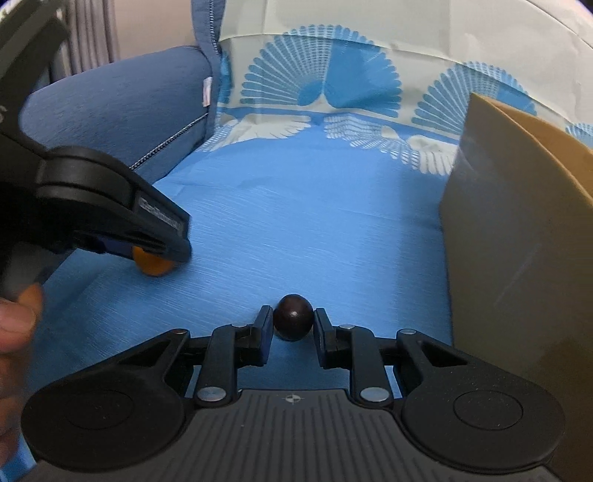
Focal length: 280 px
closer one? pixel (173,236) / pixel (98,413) pixel (98,413)
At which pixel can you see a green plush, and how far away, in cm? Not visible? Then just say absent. absent
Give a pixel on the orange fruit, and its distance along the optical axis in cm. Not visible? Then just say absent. (154,268), 19 cm
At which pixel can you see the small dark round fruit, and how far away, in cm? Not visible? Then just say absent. (293,317), 13 cm
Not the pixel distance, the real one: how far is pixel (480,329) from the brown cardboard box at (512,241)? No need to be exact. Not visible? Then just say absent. approx. 6 cm
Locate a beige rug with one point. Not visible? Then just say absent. absent
